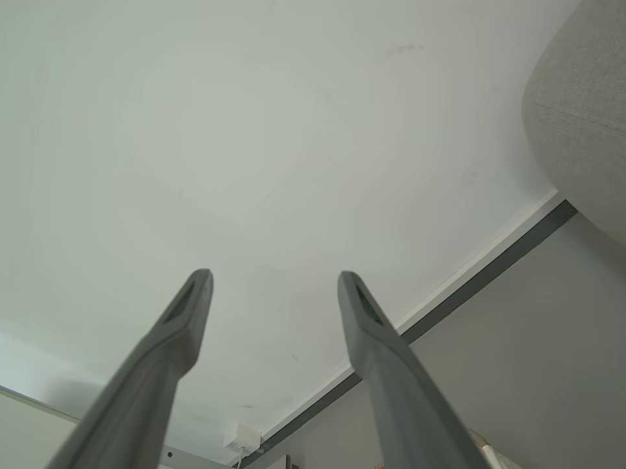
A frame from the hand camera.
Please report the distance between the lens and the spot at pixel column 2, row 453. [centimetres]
That's 56 cm.
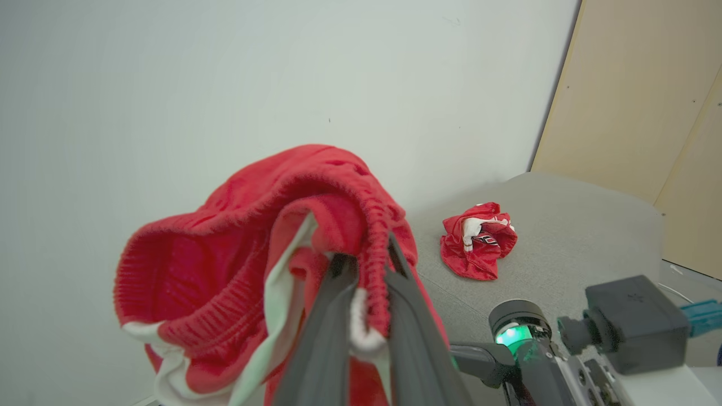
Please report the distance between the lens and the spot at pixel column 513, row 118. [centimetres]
That's 125 cm.
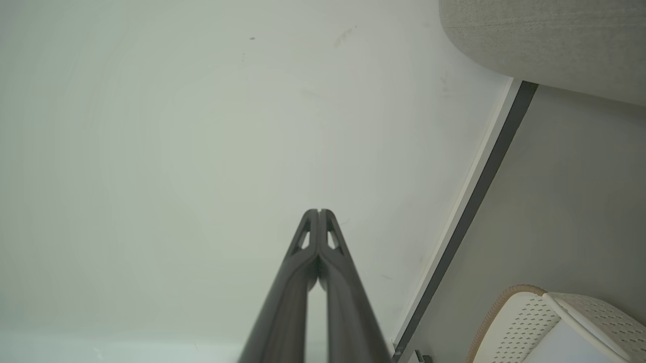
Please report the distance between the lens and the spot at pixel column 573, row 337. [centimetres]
That's 36 cm.
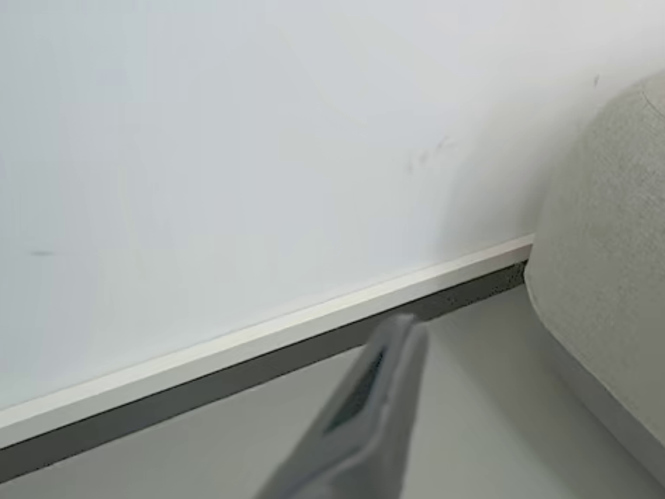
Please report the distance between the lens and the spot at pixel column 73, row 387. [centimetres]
That's 59 cm.
